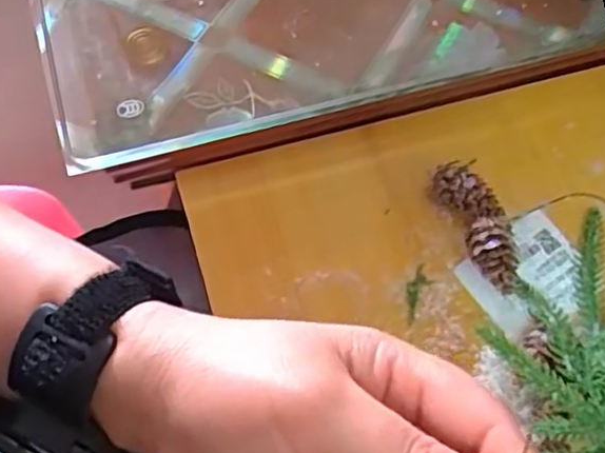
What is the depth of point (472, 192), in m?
0.335
